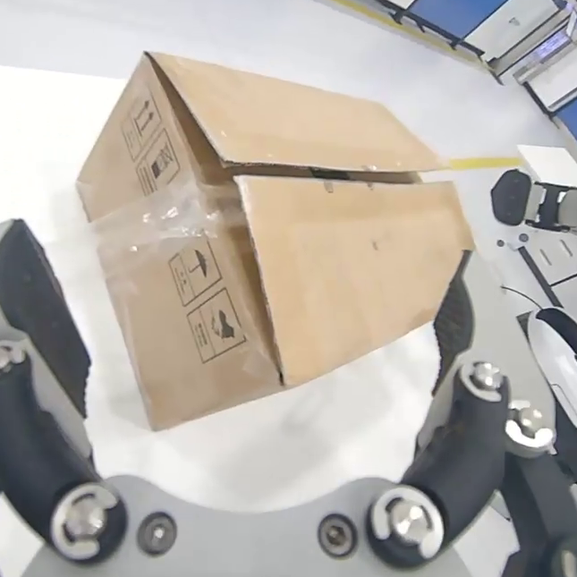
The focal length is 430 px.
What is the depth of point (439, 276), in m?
0.376
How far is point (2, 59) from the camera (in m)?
1.211
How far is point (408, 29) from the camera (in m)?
3.986
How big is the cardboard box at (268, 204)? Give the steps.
Real span ≈ 34.1 cm
Endpoints: (100, 259), (431, 151)
Span in the image = √((431 − 100)² + (259 − 151)²) = 348 px
